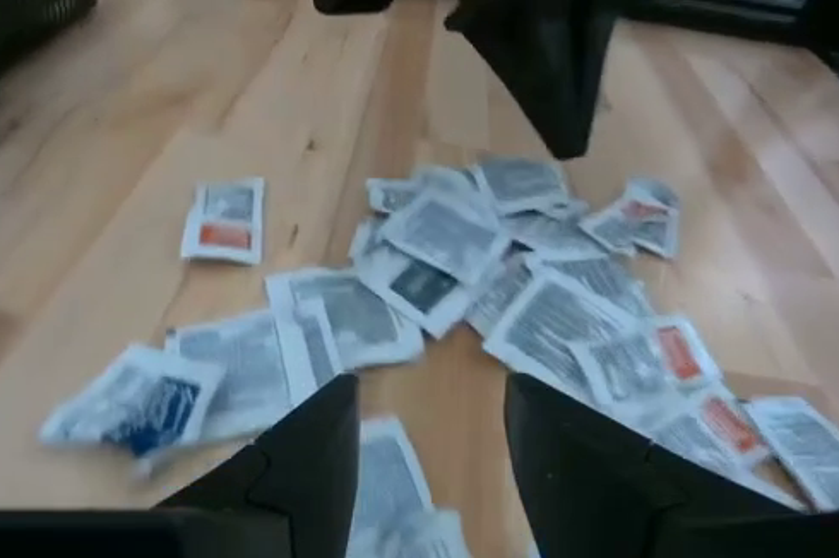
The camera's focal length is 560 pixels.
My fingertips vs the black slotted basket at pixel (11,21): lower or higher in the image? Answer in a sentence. The fingertips are lower in the image.
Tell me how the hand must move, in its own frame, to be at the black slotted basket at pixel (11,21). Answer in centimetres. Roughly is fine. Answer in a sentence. It's 22 centimetres left, 10 centimetres up and 25 centimetres forward in the gripper's frame.
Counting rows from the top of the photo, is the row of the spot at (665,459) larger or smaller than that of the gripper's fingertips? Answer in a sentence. The row number is larger for the spot at (665,459).
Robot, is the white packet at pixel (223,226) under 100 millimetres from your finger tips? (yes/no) No.
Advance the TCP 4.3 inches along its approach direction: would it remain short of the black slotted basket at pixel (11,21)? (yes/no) Yes.
